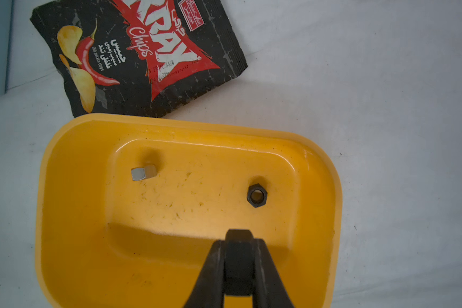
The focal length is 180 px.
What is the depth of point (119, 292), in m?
0.170
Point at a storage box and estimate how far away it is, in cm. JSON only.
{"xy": [71, 209], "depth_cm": 17.1}
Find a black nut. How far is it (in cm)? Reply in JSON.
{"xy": [239, 261], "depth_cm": 7.5}
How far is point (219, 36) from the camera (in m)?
0.198
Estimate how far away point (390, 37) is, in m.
0.200
